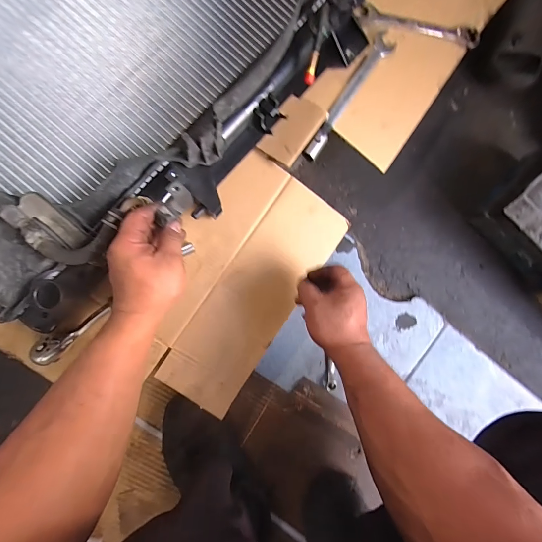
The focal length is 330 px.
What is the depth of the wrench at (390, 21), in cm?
53.0
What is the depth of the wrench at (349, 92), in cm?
50.6
